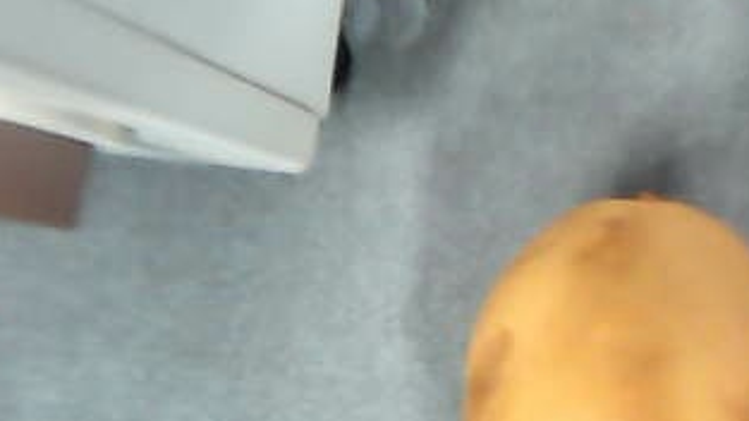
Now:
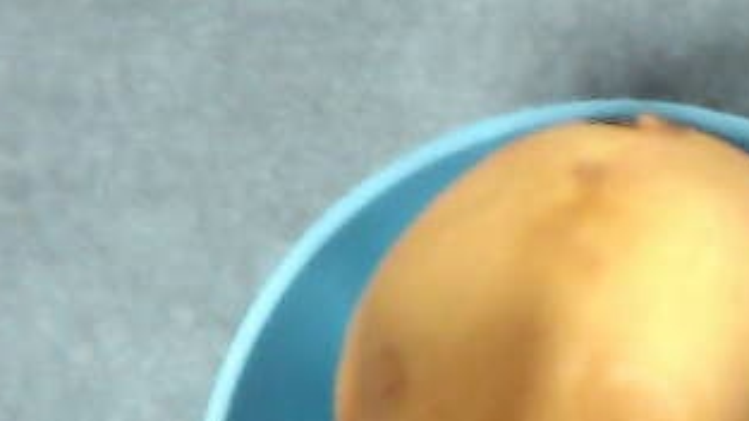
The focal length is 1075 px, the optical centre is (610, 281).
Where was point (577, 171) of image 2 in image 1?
moved
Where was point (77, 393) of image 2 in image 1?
out of view
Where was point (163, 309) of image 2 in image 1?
out of view
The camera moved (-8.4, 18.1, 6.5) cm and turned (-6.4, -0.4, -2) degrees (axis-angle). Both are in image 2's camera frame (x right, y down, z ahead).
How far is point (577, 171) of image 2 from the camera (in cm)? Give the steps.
In image 1: it moved, so can't triangulate
Depth ≈ 10.3 cm
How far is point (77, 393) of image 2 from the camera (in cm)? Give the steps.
In image 1: out of view, so can't triangulate
Depth ≈ 22.3 cm
